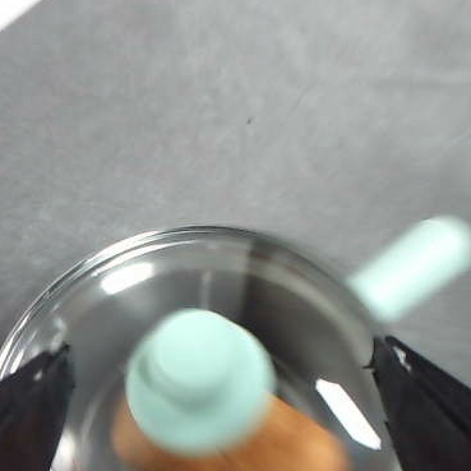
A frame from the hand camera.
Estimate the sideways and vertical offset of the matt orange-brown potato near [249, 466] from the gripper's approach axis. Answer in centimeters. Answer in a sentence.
It's 0.8 cm to the right and 8.5 cm down in the gripper's frame.
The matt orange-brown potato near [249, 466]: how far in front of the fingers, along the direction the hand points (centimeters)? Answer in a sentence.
Moving straight along its axis, the tool tip reaches the level of the matt orange-brown potato near [249, 466] after 5.9 cm.
